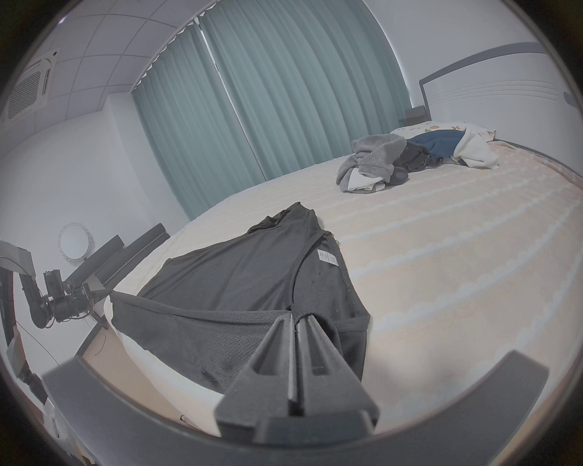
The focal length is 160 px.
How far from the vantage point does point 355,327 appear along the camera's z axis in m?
0.121

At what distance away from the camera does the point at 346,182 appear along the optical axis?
0.429 m

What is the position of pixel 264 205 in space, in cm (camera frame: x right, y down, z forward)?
(-11.2, -11.6, 64.8)

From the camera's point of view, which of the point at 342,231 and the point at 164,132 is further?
the point at 164,132

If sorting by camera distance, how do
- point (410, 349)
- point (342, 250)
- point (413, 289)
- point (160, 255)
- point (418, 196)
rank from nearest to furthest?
point (410, 349) → point (413, 289) → point (342, 250) → point (418, 196) → point (160, 255)

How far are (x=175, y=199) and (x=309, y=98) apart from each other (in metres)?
2.391

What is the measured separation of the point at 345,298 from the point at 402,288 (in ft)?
0.212

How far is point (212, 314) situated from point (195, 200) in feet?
8.152

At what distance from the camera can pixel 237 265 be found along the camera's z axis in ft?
0.961

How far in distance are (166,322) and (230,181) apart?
76.55 inches

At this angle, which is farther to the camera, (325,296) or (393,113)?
(393,113)

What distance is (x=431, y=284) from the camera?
12.9 cm

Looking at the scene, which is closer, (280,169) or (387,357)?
(387,357)

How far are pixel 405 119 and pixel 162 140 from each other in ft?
9.895

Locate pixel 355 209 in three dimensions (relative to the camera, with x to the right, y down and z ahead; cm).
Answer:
(14.2, -5.3, 33.0)

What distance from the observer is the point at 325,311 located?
0.494 ft

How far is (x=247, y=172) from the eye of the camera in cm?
176.6

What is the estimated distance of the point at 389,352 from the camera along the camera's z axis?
0.325 feet

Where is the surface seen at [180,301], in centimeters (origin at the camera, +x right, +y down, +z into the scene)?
(-21.6, 13.2, 25.3)

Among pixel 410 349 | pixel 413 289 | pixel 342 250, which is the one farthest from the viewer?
pixel 342 250

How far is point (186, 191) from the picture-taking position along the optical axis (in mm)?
2107

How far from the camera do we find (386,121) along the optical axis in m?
1.198

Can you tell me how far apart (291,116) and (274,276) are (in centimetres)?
164.3
